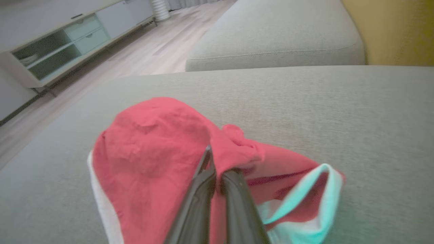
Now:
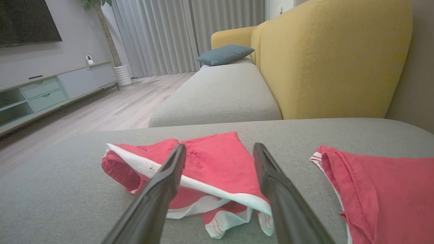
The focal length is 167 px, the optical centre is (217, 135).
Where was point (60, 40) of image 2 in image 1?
out of view
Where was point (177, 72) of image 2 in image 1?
[218, 0]
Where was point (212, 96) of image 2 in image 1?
[265, 26]
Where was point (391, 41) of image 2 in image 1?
out of view
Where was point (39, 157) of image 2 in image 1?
[77, 105]
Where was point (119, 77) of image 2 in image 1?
[156, 10]
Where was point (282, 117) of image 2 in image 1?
[366, 60]
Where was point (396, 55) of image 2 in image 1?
out of view
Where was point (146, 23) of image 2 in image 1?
out of view
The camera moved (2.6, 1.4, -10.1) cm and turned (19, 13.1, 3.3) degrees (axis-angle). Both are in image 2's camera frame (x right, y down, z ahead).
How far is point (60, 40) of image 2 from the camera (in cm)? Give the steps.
Same point in image 1: out of view, so can't triangulate
Estimated depth ≈ 222.0 cm
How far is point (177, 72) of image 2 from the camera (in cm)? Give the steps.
Same point in image 1: (218, 0)
Lens distortion: small
Corrected for the turn = (218, 0) rotated by (-19, -13.1, -3.3) degrees = (177, 73)
Disparity in y = 73 − 72 = 1 px, too small to triangulate
Estimated depth ≈ 382.0 cm
